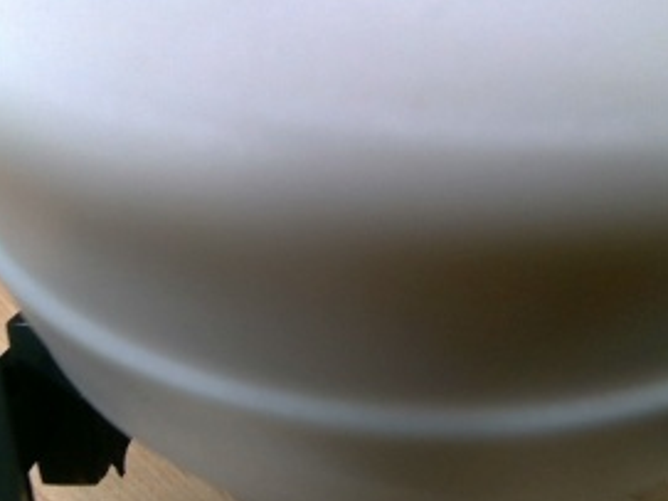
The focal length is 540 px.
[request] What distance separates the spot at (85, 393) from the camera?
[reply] About 0.076 m.
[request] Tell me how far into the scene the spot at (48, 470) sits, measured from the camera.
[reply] About 0.075 m.
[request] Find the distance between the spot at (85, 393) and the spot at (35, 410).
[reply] About 0.006 m.
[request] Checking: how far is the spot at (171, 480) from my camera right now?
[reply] About 0.124 m.
